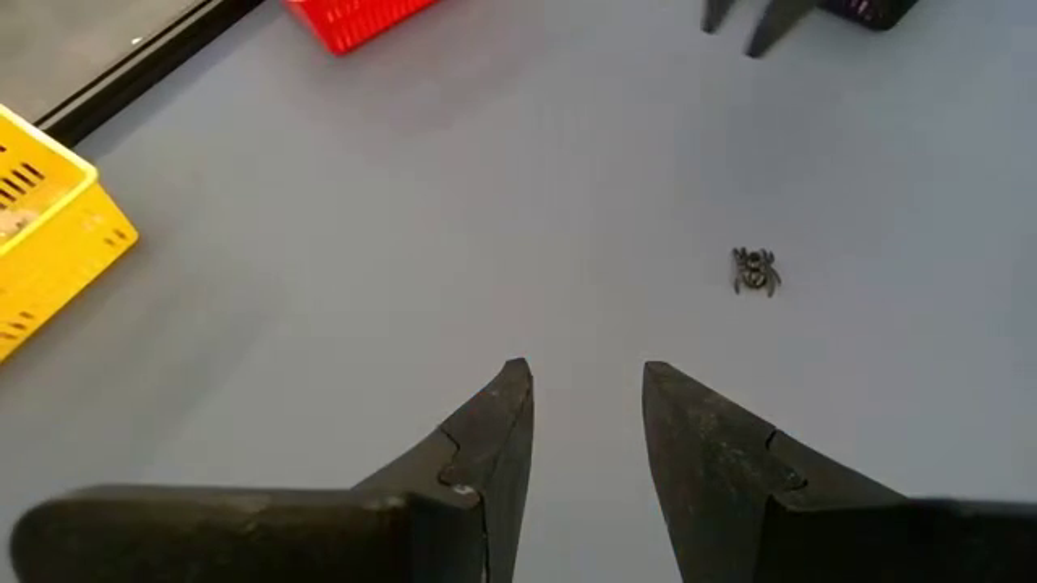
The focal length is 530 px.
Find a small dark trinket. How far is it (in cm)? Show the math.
Position in the image: (754, 261)
Endpoints: (734, 272), (776, 272)
Span in pixels = 776 − 734 = 42 px
Physical span ≈ 2.4 cm
Depth = focal length × physical span / span in pixels = 530 × 2.4 / 42 = 30.3 cm
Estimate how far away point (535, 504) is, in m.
0.249
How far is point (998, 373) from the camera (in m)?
0.265
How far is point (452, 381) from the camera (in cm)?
27.7
